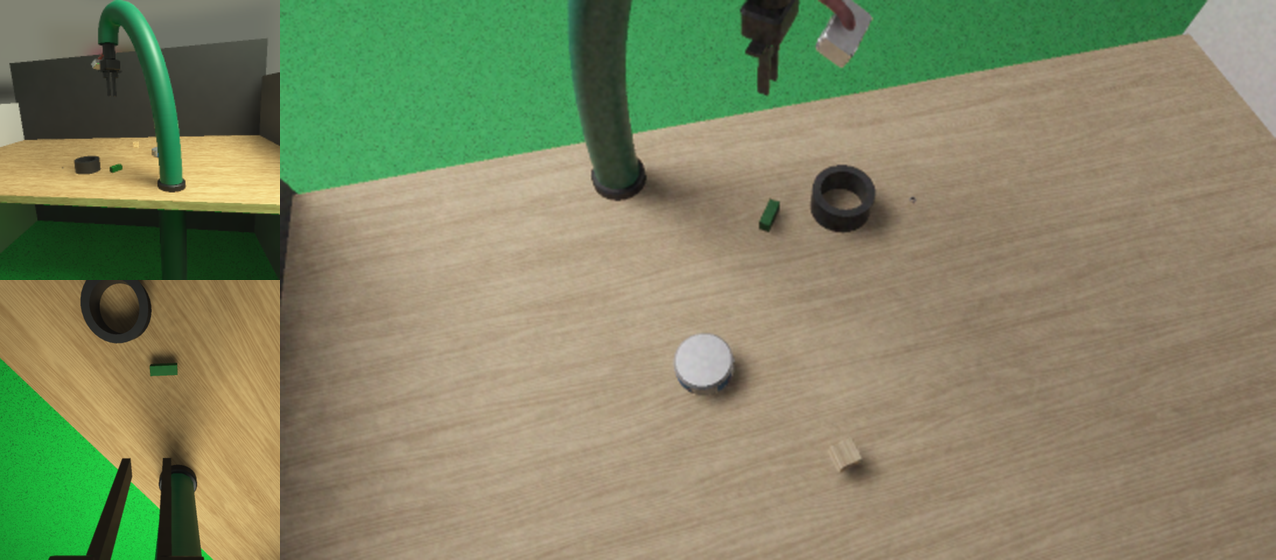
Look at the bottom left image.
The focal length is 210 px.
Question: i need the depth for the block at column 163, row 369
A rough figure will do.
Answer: 381 mm.

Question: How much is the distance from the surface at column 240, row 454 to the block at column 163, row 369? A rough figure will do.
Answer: 257 mm.

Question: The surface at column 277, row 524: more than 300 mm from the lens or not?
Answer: Yes.

